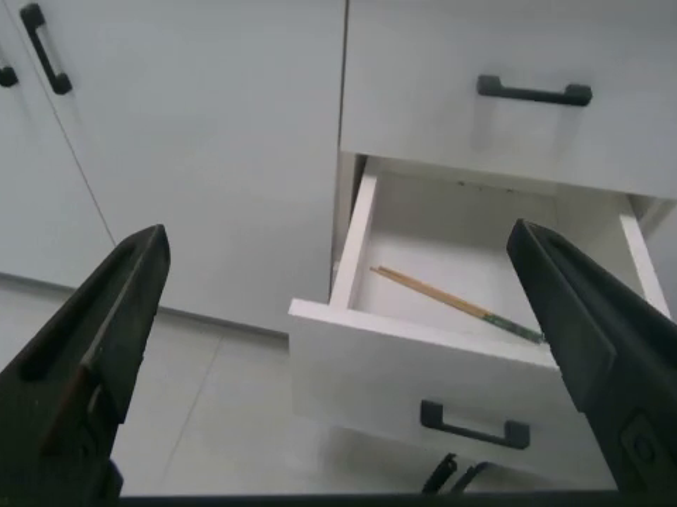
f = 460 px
Operator: Is the point at (99, 97) at a shallower depth than the point at (7, 349)? (yes/no)
Robot: Yes.
Operator: Is it more than 200 mm from the camera to the point at (607, 286)? (yes/no)
Robot: No.
Operator: distance camera the point at (378, 171)
Use a full sentence.
Robot: The distance from the camera to the point at (378, 171) is 614 mm.
Operator: How far does the point at (636, 383) lie from the point of view of this shot? Use a full sentence.
Robot: The point at (636, 383) has a depth from the camera of 87 mm.
Operator: I want to know how far the point at (226, 109) is from the camera. Use a full sentence.
Robot: From where the picture was taken, the point at (226, 109) is about 557 mm away.
